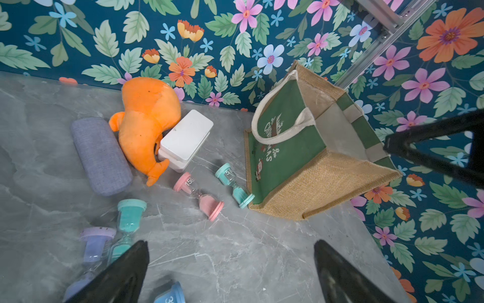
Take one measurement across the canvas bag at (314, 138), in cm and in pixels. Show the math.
Actual size ≈ 32.3 cm
Edge pixels: (247, 180), (361, 110)
Size in the image = sqrt((361 - 247)^2 + (180 - 110)^2) = 134 px
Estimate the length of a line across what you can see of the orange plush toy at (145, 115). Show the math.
Actual size ≈ 17.8 cm
Edge pixels: (133, 165), (155, 78)
Size in the image = sqrt((155 - 133)^2 + (165 - 78)^2) = 90 px
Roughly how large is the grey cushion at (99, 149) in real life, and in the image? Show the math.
Actual size ≈ 15.3 cm
Edge pixels: (87, 117), (116, 193)
Size in the image = sqrt((116 - 87)^2 + (193 - 117)^2) = 81 px
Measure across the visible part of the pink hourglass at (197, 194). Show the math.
Actual size ≈ 10.0 cm
Edge pixels: (179, 179), (219, 213)
Size in the image = sqrt((219 - 179)^2 + (213 - 179)^2) = 52 px
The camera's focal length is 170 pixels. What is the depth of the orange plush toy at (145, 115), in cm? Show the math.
Depth = focal length * actual size / size in the image = 170 * 17.8 / 90 = 33.6 cm
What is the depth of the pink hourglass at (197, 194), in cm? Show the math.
Depth = focal length * actual size / size in the image = 170 * 10.0 / 52 = 32.7 cm
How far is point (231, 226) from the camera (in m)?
0.370
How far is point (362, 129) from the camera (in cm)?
38.9
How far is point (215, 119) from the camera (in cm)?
52.8
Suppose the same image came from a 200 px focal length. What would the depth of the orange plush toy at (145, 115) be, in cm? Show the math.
Depth = focal length * actual size / size in the image = 200 * 17.8 / 90 = 39.6 cm
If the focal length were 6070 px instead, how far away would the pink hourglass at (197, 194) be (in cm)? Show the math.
Depth = focal length * actual size / size in the image = 6070 * 10.0 / 52 = 1167.3 cm
